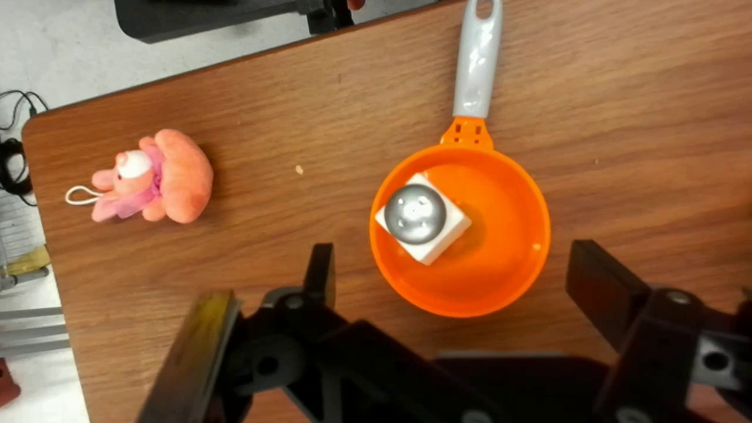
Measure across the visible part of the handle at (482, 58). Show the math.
Physical span: about 1.9 cm
Edge pixels: (458, 55), (496, 60)
Span in the image = sqrt((496 - 458)^2 + (60 - 55)^2) = 38 px
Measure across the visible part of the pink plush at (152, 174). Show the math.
Physical span: about 4.8 cm
Edge pixels: (151, 221), (153, 138)
Span in the image = sqrt((153 - 151)^2 + (221 - 138)^2) = 83 px
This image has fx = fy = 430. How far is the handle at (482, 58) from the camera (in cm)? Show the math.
Distance = focal length * physical span / span in the image = 430 * 1.9 / 38 = 21.5 cm
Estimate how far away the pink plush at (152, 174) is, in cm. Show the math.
Distance = focal length * physical span / span in the image = 430 * 4.8 / 83 = 24.9 cm
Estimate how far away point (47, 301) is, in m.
1.185
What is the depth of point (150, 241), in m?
0.282
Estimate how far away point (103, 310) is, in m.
0.291
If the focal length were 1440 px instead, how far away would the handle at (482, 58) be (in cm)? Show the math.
Distance = focal length * physical span / span in the image = 1440 * 1.9 / 38 = 72.0 cm
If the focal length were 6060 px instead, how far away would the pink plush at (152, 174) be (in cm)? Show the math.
Distance = focal length * physical span / span in the image = 6060 * 4.8 / 83 = 350.5 cm
